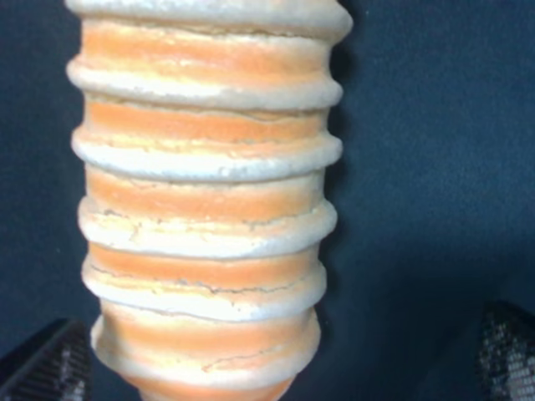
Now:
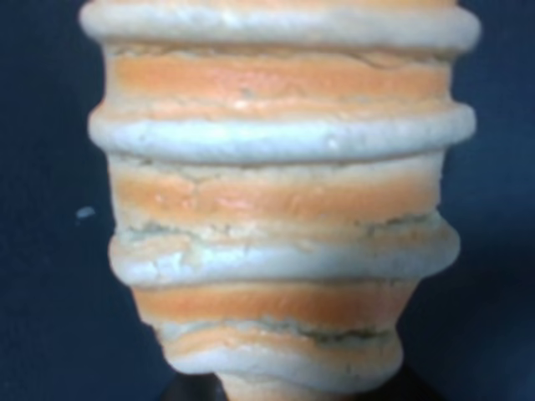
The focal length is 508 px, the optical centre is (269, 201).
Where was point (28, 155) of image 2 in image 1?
[40, 168]
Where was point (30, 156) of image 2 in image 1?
[42, 169]
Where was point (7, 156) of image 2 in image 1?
[23, 170]
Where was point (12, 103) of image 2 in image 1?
[26, 127]
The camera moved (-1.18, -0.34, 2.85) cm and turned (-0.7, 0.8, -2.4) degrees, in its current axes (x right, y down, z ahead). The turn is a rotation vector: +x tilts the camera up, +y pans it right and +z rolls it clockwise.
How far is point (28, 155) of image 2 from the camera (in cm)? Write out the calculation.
Same point in image 1: (40, 168)
Lens distortion: small
Corrected for the turn = (40, 168) rotated by (0.7, -0.8, 2.4) degrees = (33, 152)
Disparity in x = 33 - 28 = 5 px, too small to triangulate
Estimated depth ≈ 12.3 cm
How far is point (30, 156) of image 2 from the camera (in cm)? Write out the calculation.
Same point in image 1: (42, 169)
Lens distortion: small
Corrected for the turn = (42, 169) rotated by (0.7, -0.8, 2.4) degrees = (35, 153)
Disparity in x = 35 - 30 = 5 px, too small to triangulate
Estimated depth ≈ 12.3 cm
